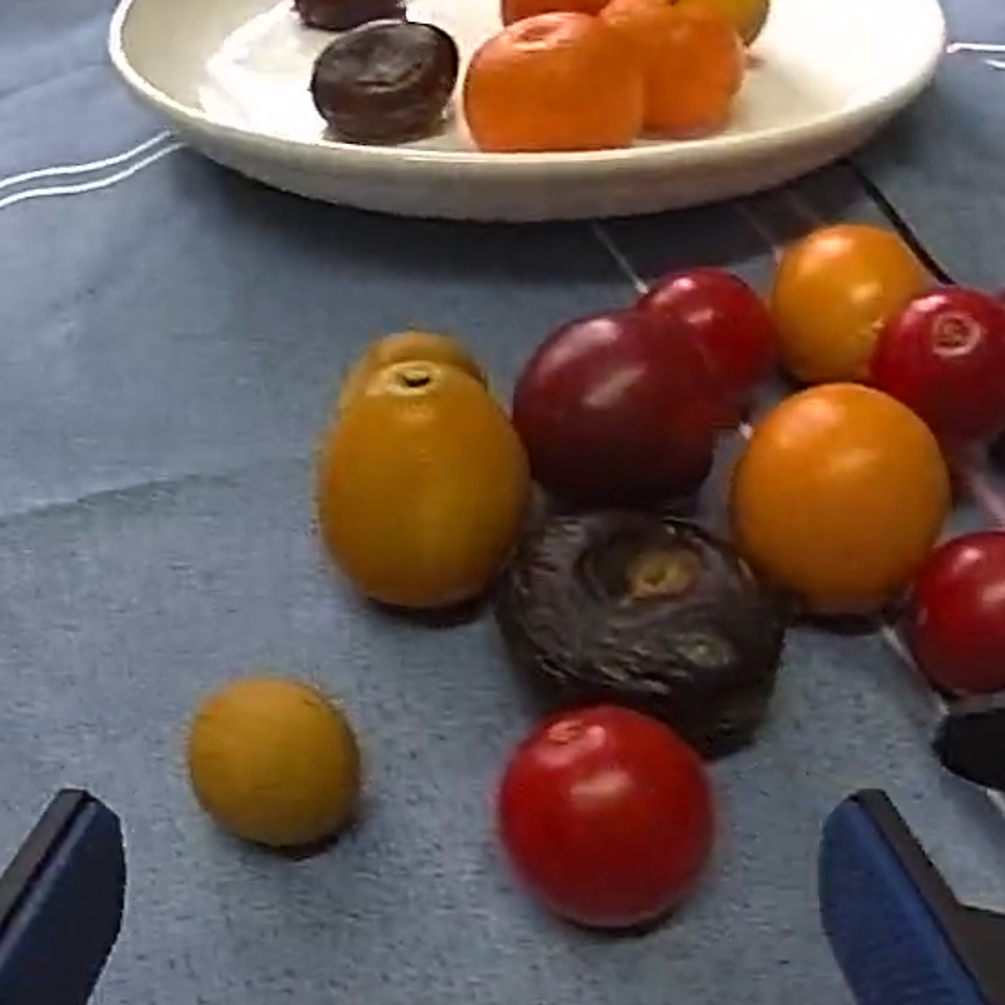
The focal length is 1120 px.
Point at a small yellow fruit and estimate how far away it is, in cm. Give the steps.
Location: (277, 767)
Edge pixels: (186, 763), (359, 763)
Span in pixels = 359 - 186 = 173 px
Actual span: about 2.5 cm
Distance = focal length * actual span / span in pixels = 1120 * 2.5 / 173 = 16.2 cm
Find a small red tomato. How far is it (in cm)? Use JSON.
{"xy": [599, 807], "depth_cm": 14.2}
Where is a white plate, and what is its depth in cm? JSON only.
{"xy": [206, 35], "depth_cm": 33.5}
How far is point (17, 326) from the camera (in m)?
0.258
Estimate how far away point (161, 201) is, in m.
0.293
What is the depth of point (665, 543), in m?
0.178
